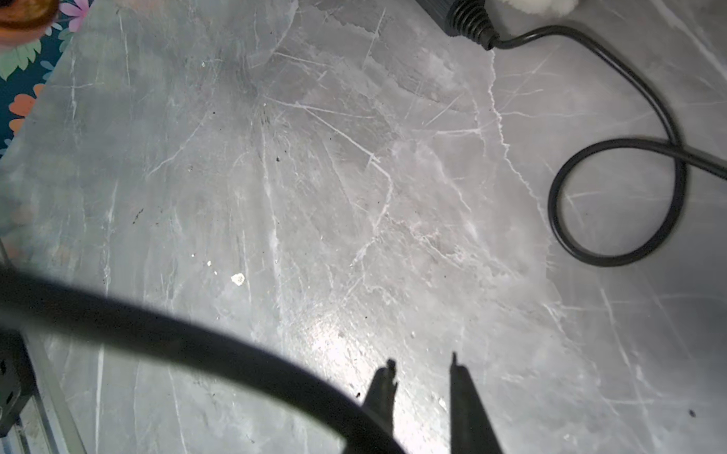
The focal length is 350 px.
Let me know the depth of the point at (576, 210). 17.7 centimetres
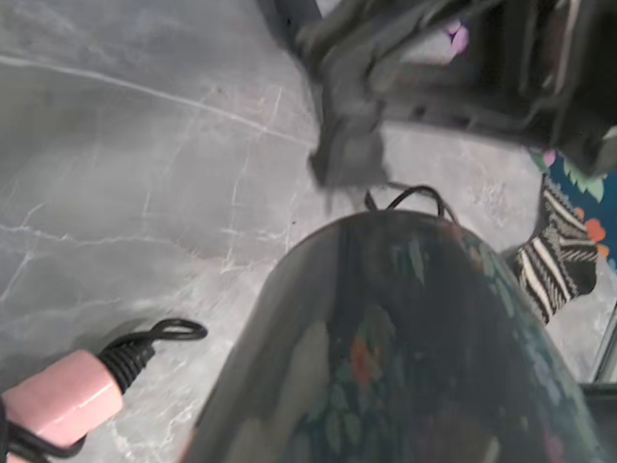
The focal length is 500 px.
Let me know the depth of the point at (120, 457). 27.1 centimetres
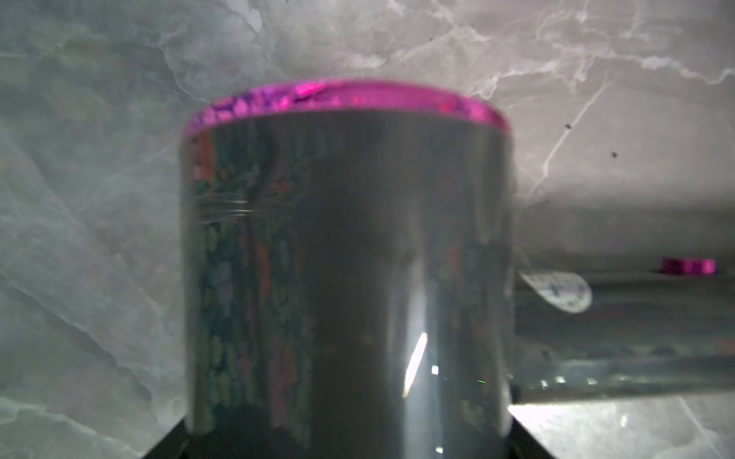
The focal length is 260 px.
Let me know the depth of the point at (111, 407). 11.1 centimetres
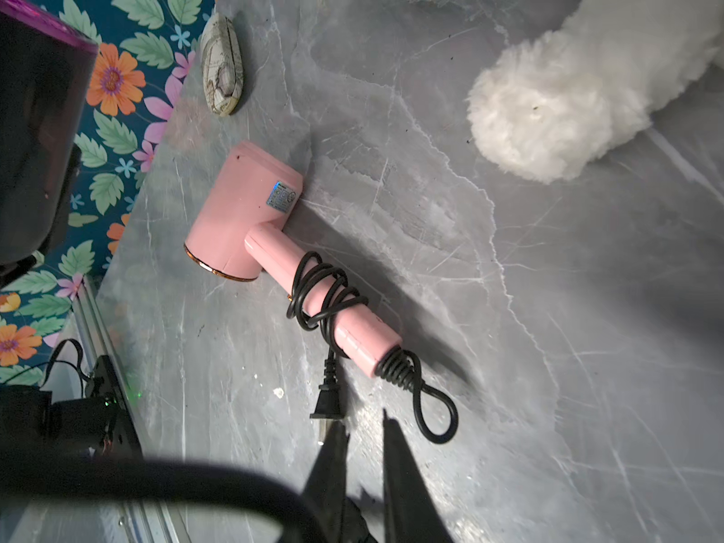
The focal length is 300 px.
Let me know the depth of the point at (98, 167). 55.8 centimetres
